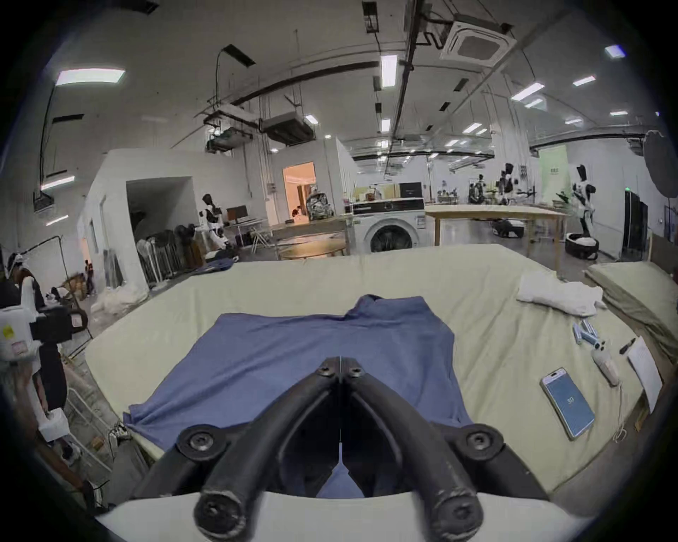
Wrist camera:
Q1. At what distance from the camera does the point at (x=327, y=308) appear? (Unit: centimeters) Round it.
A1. Roughly 61 cm from the viewpoint.

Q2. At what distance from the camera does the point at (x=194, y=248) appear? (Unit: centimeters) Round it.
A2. Roughly 414 cm from the viewpoint.

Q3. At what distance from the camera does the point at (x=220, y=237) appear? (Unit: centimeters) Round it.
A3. Roughly 366 cm from the viewpoint.

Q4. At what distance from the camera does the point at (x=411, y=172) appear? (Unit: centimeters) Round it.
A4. Roughly 713 cm from the viewpoint.

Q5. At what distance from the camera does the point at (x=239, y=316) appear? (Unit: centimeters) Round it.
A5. Roughly 61 cm from the viewpoint.

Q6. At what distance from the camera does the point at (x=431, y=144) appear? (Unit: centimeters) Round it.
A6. Roughly 664 cm from the viewpoint.

